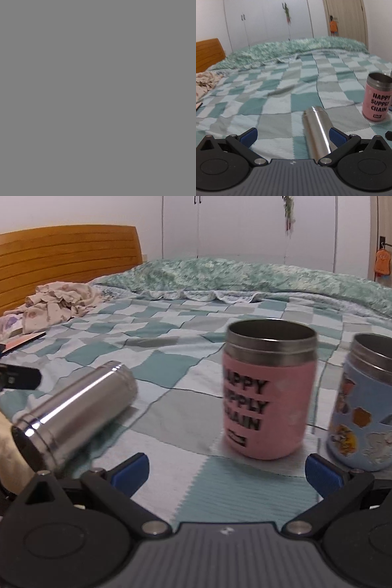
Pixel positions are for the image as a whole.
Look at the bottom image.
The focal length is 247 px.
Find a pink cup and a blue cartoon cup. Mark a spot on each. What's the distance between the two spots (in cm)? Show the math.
Pink cup: at (269, 390), depth ~ 17.8 cm
Blue cartoon cup: at (383, 403), depth ~ 16.3 cm
Offset in the image plane ~ 9.0 cm
Depth offset = 17.8 - 16.3 = 1.5 cm
Distance = sqrt(offset in the image plane**2 + depth offset**2) = sqrt(9.0**2 + 1.5**2) = 9.1 cm
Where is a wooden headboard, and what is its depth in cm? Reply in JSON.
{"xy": [46, 255], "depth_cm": 104.7}
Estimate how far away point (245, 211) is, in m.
1.758
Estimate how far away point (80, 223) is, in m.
1.244
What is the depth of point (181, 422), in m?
0.268
